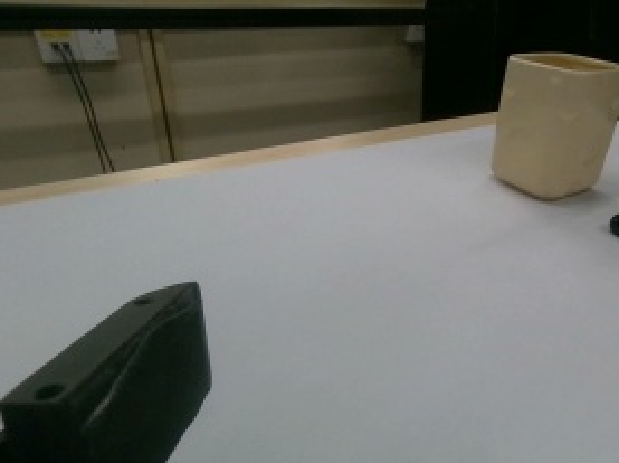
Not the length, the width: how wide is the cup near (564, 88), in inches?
4 inches wide.

